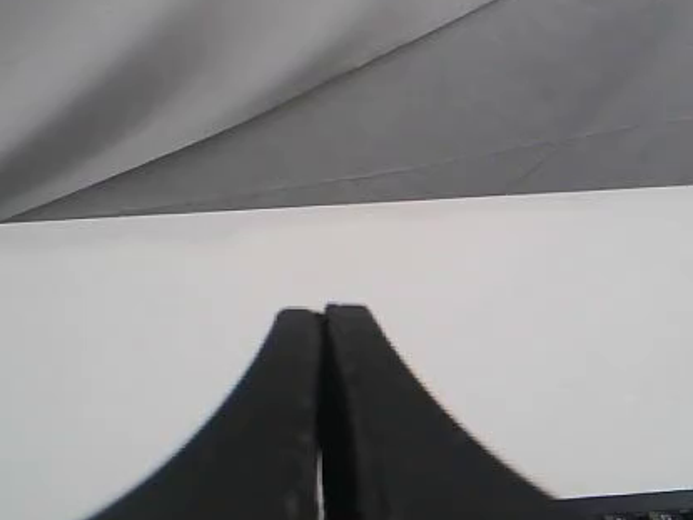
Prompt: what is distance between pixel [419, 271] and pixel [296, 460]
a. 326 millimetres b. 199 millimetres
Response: a.

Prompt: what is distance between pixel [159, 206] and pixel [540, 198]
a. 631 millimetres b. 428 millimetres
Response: b.

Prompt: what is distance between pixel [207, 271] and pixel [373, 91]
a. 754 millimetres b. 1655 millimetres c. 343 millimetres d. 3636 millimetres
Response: c.

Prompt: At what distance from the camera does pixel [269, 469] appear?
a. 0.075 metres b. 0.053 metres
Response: a.

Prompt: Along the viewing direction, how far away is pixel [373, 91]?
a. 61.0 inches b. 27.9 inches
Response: b.

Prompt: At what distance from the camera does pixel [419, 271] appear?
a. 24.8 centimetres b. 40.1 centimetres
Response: b.

